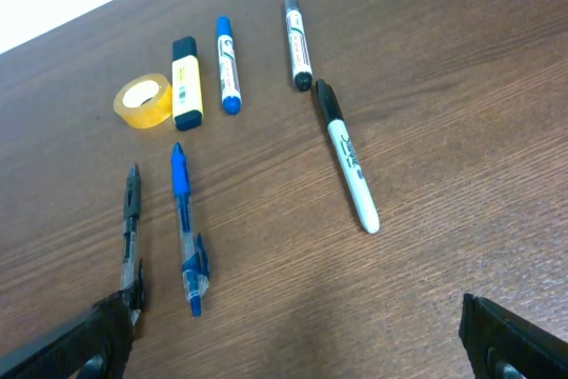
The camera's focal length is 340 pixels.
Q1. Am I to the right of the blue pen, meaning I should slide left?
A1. yep

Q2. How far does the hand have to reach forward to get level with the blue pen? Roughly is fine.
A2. 5 in forward.

